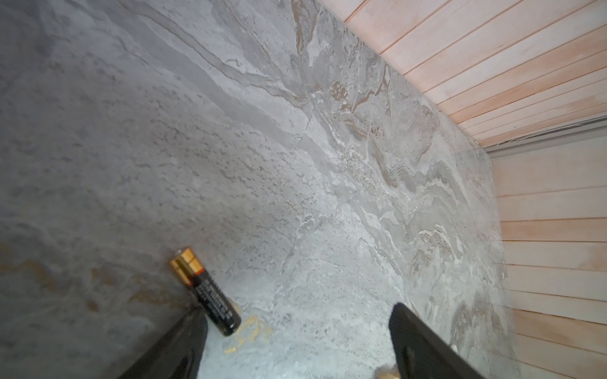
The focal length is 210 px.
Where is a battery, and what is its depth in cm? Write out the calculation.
Location: (205, 291)
Opposite edges: (178, 253), (235, 331)
Span in the image = √((235 - 178)² + (331 - 253)²) = 97 px
Physical span ≈ 4.4 cm
Distance = focal length · physical span / span in the image = 210 · 4.4 / 97 = 9.5 cm
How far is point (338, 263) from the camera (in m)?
0.16
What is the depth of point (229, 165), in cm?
11.6
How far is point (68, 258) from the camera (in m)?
0.07
